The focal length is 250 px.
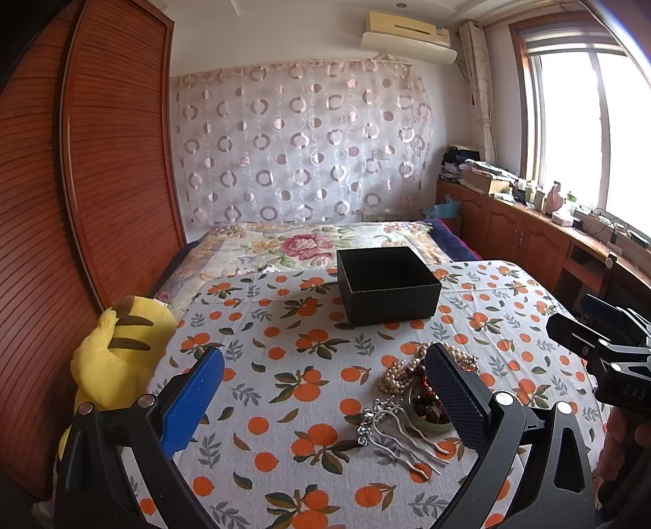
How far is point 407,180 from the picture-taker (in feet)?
6.879

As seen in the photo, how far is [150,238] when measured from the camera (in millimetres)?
915

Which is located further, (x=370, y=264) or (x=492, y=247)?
(x=492, y=247)

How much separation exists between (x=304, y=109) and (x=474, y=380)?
221.8cm

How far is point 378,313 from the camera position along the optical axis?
0.322 m

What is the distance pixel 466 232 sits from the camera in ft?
5.983

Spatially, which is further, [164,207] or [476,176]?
[476,176]

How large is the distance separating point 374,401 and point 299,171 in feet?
6.822

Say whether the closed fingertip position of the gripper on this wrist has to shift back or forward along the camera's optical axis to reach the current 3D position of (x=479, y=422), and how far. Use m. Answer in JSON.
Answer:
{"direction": "back", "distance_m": 0.075}

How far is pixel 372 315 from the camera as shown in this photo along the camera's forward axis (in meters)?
0.323

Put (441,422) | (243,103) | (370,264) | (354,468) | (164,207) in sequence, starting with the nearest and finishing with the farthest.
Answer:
(354,468) < (441,422) < (370,264) < (164,207) < (243,103)

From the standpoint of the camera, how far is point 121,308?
41.1cm

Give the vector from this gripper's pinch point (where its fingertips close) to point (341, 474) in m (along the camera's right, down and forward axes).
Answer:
(0.014, 0.133, 0.034)

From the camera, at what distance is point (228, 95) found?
62.90 inches

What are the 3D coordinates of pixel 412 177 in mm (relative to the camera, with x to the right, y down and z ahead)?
(806, -917, 2086)

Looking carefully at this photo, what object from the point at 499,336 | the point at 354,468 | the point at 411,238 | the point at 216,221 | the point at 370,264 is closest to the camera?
the point at 354,468

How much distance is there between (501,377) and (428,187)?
7.524 feet

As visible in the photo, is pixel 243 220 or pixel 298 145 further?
pixel 243 220

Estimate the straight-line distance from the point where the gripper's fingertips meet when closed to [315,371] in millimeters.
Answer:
156

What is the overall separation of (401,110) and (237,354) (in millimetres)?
2302

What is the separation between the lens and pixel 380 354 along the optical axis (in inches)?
11.31

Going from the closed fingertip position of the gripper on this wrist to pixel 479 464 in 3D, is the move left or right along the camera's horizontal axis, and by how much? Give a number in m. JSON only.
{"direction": "right", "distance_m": 0.037}

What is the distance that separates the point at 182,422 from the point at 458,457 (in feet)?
0.749

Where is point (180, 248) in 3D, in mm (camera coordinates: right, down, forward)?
(-804, -157, 1219)

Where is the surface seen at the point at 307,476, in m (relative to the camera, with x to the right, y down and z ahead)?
(-0.015, 0.170, 0.163)

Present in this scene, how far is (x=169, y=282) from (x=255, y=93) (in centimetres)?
174.2

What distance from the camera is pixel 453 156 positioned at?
1877mm
